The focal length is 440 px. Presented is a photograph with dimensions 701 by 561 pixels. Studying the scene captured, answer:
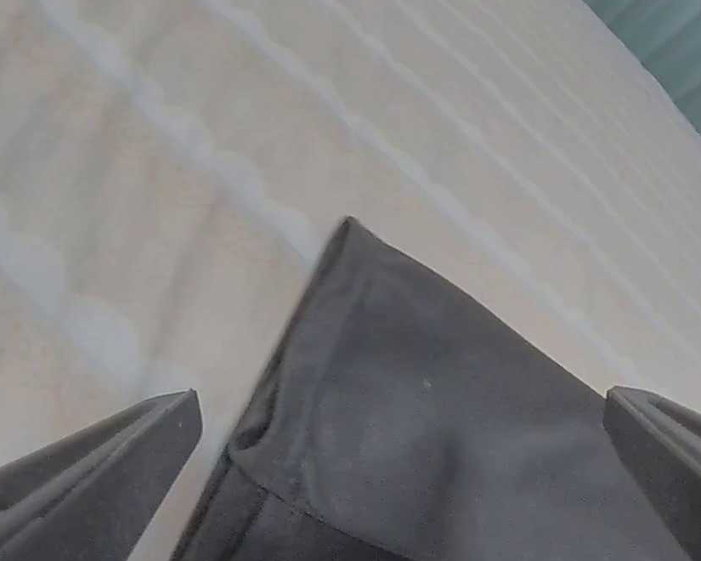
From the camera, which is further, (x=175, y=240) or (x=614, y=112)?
(x=614, y=112)

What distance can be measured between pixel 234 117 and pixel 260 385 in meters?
0.109

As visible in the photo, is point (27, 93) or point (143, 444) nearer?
point (143, 444)

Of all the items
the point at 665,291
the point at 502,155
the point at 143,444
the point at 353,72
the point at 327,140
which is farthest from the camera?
the point at 665,291

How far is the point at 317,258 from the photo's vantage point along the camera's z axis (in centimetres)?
17.3

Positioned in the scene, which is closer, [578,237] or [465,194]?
[465,194]

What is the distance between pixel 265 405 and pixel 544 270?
18.8 centimetres

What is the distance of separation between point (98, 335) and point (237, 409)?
0.153 feet

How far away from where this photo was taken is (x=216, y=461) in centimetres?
12.7

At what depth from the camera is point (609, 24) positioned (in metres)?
1.179

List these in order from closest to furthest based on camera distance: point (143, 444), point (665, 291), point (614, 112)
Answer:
point (143, 444), point (665, 291), point (614, 112)

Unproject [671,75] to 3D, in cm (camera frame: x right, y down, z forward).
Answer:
(114.0, -68.4, 119.2)

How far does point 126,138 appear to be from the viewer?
14.7 cm

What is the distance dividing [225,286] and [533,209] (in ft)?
0.684

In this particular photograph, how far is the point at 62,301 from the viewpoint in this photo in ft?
0.392

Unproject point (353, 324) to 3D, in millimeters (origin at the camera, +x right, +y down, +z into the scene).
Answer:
(1, 15, 148)

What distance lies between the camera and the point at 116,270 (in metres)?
0.131

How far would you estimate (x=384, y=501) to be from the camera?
133 mm

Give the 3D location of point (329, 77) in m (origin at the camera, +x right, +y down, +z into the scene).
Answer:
(-0.013, -0.106, 0.217)

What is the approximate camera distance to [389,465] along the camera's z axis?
138 millimetres

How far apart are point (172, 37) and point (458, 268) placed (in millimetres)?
172

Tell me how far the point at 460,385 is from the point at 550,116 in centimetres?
31.0

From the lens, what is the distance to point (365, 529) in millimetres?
127
